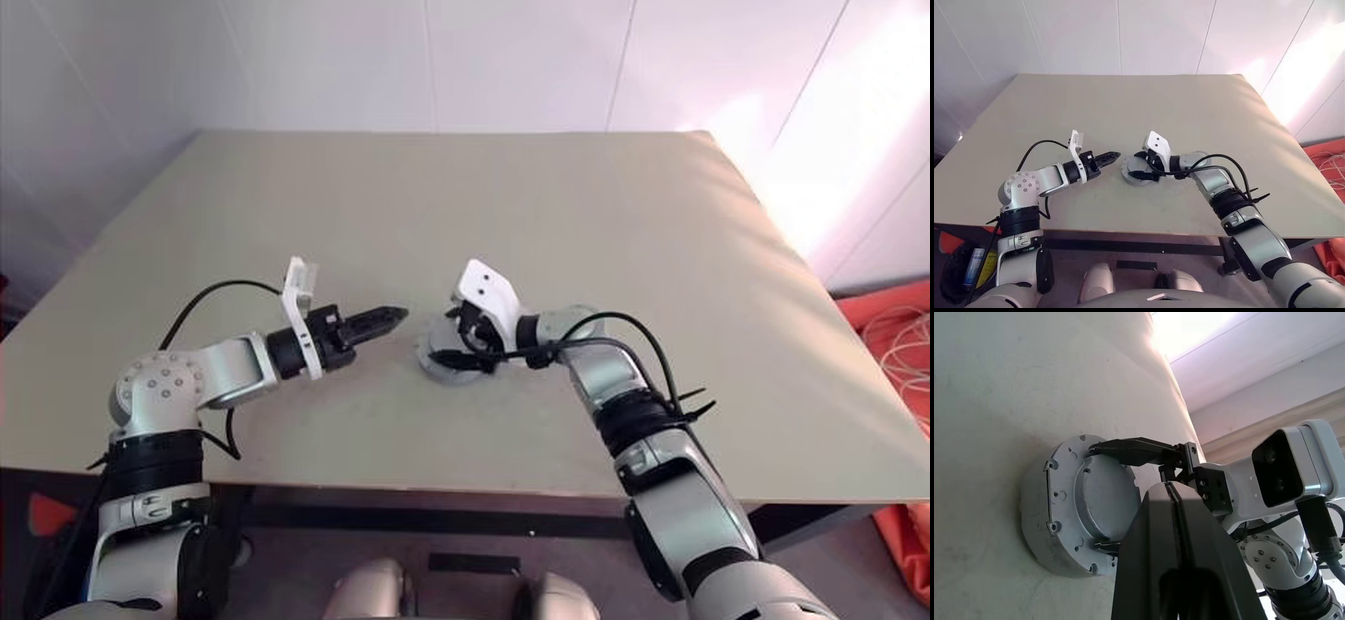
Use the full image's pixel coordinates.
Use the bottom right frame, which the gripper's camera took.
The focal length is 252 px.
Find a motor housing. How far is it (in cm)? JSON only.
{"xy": [1066, 505], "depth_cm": 14.1}
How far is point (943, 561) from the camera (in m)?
0.11
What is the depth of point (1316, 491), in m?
0.14
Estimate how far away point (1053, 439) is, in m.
0.20
